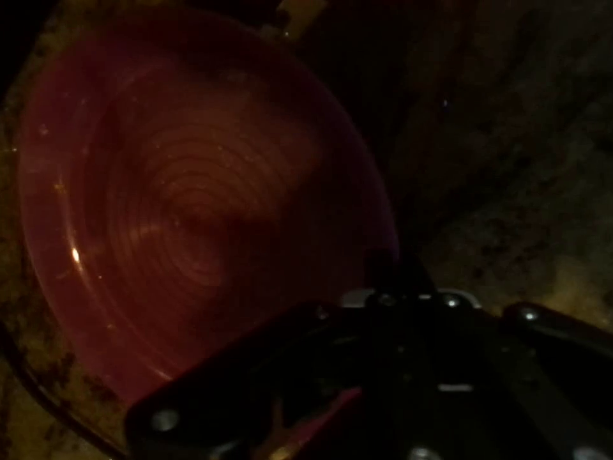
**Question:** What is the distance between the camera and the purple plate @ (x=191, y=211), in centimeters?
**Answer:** 21.4 centimetres

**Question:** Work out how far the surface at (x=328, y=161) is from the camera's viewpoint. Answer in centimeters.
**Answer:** 17.5 centimetres

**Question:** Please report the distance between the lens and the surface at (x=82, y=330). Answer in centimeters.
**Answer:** 23.3 centimetres

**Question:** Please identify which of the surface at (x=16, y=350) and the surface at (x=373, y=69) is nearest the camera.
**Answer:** The surface at (x=373, y=69)

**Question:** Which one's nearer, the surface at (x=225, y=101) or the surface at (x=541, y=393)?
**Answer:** The surface at (x=541, y=393)

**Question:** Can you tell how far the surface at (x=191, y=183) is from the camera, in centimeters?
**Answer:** 20.8 centimetres

